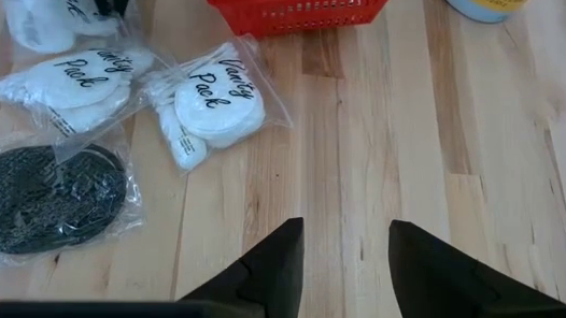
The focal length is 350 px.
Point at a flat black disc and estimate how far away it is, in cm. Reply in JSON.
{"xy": [45, 196], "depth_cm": 23.0}
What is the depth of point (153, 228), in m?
0.250
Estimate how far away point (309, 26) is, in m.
0.303
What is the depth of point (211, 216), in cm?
26.1
